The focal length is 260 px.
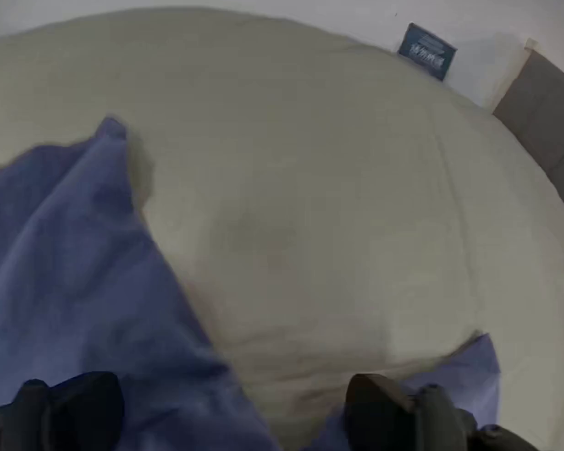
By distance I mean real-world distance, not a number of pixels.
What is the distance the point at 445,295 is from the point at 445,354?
0.038 m

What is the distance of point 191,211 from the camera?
128 mm

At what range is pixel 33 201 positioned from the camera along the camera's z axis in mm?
106

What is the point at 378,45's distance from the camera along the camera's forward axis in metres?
0.628

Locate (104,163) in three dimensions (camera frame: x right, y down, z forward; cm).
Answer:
(-10.6, -4.1, 13.2)

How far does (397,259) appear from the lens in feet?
0.483

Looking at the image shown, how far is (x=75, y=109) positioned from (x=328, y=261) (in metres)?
0.227

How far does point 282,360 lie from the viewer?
0.325ft

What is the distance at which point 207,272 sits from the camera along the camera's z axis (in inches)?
4.40

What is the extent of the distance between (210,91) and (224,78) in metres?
0.035

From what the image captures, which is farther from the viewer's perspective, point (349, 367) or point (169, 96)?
point (169, 96)

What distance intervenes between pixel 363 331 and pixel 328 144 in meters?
0.136

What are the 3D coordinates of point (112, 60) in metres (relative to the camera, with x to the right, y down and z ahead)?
(-0.185, -0.203, 0.223)

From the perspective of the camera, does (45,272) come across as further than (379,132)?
No

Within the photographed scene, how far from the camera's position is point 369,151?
205 mm

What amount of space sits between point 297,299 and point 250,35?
41.9cm

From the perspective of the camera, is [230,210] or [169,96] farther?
[169,96]

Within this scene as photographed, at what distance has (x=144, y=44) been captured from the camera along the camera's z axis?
0.266 m

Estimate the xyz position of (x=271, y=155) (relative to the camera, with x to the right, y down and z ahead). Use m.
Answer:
(-0.006, -0.046, 0.169)

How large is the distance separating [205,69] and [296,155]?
0.153 m

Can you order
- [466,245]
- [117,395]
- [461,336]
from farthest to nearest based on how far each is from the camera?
[466,245] → [461,336] → [117,395]

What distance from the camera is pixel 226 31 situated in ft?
1.148

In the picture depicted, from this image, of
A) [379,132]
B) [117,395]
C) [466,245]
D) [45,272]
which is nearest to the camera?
[117,395]
